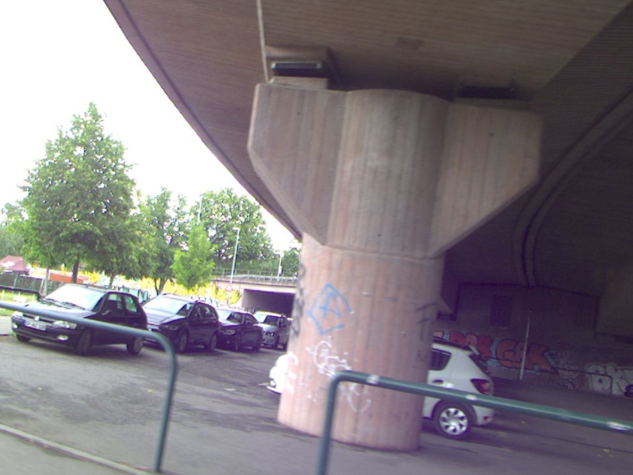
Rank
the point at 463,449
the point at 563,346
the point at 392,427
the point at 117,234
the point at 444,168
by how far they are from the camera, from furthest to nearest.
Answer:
the point at 563,346 > the point at 117,234 > the point at 463,449 > the point at 444,168 > the point at 392,427

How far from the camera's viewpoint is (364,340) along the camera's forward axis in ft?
28.2

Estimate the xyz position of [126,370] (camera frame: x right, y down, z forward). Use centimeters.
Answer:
(-352, 237, 1176)

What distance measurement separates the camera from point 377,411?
852 centimetres

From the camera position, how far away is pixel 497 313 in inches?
1696

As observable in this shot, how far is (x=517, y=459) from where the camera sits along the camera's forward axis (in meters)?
10.3

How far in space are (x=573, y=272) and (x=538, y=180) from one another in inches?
1118

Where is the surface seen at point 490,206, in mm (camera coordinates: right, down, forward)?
(2209, -363, 9058)

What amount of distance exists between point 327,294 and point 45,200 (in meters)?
21.8

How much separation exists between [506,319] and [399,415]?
35.9 meters

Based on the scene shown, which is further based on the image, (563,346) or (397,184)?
(563,346)

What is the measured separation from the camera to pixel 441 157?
9.11 meters

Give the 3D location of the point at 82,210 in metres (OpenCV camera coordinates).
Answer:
(-9.79, -1.14, 26.65)

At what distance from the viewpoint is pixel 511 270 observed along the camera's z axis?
38067 mm

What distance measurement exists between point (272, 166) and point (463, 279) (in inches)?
1386

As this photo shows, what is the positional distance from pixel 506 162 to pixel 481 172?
328 mm

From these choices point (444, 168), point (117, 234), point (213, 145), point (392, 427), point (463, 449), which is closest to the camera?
point (392, 427)

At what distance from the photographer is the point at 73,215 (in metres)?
26.8

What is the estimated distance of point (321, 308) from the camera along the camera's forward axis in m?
8.86

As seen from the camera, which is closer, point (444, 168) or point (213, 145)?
point (444, 168)

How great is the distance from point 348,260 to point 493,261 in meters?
28.1

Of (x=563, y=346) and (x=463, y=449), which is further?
(x=563, y=346)

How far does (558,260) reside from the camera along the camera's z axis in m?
33.6
